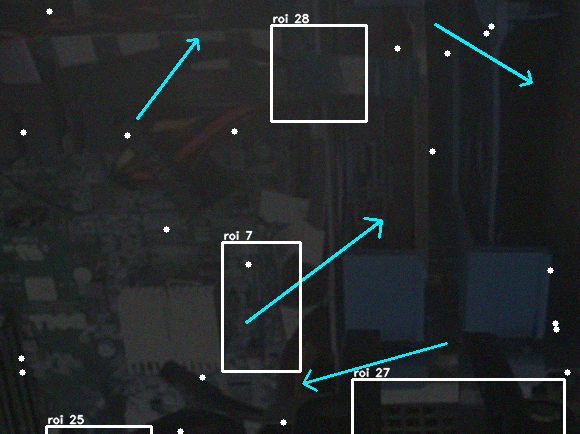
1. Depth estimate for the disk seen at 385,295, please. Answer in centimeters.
~21.0 centimetres
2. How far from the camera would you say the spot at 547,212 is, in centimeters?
~24.7 centimetres
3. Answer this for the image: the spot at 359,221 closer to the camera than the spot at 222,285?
Yes
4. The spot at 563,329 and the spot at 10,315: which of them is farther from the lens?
The spot at 10,315
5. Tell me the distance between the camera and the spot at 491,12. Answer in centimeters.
~19.3 centimetres
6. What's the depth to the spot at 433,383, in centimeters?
~22.1 centimetres
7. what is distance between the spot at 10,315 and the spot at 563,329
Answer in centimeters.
~27.1 centimetres
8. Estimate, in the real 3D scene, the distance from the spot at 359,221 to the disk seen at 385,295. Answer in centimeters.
~2.1 centimetres
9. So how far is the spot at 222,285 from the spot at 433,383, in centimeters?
~17.1 centimetres
